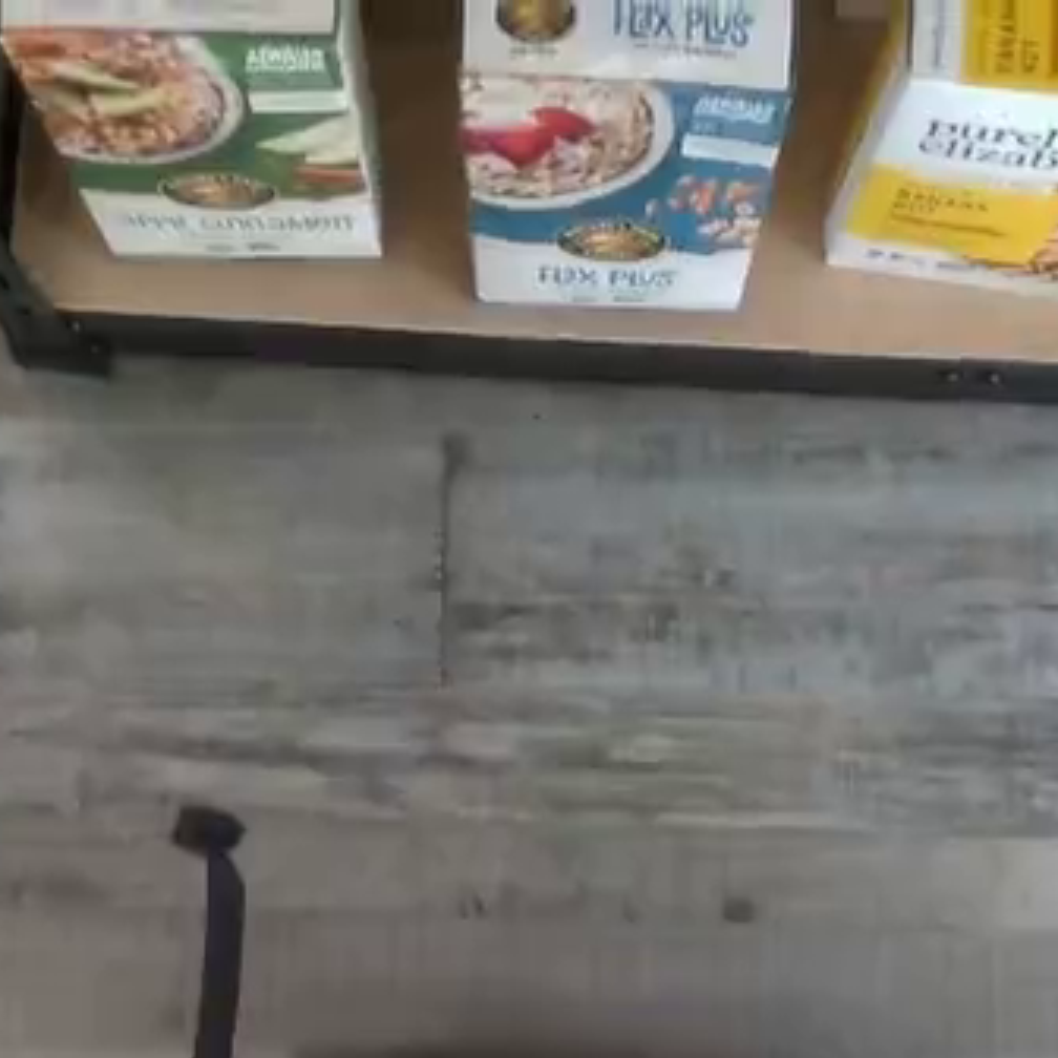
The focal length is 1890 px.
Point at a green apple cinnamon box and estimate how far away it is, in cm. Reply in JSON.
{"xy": [212, 127], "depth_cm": 76.0}
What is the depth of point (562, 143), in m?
0.750
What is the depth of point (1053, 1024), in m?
0.963
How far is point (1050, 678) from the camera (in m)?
0.977
